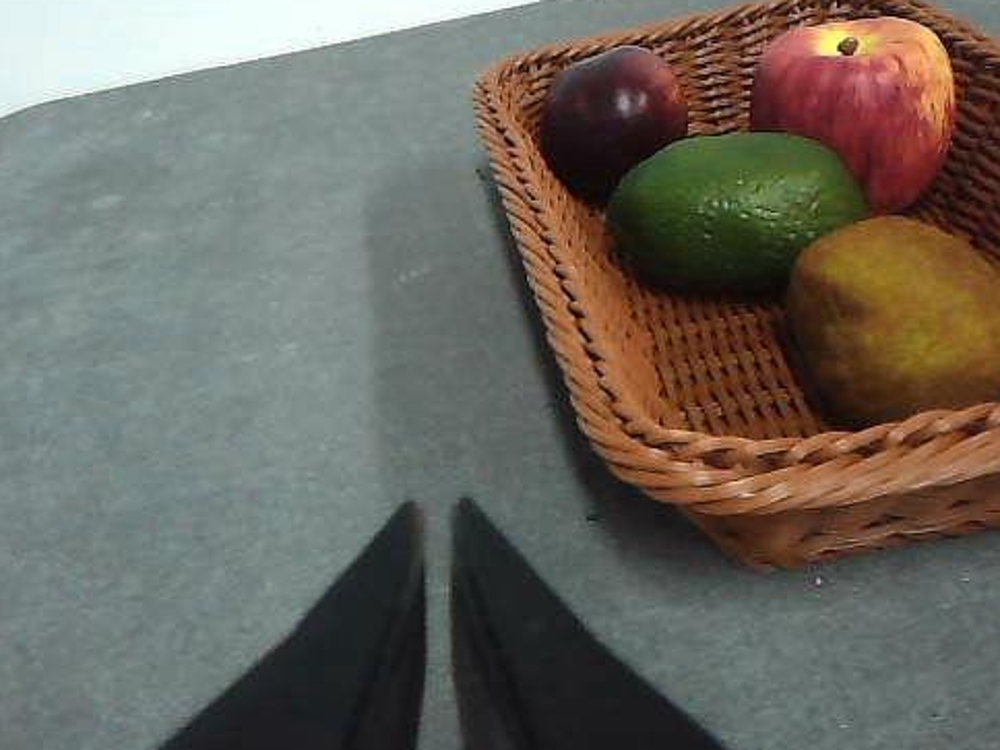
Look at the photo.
- Please work out how wide the green fruit @ <715, 213> is. Tell me briefly.
- Around 53 mm across.
- How far is the red apple @ <866, 85> from the green fruit @ <715, 213>? Tell me briefly.
- I get 75 mm.
- Give an estimate of the overall length of the green fruit @ <715, 213>. Tell me briefly.
- Estimated 84 mm.
- How far away from the viewer does the red apple @ <866, 85> sit? Tell me briefly.
- 326 mm.
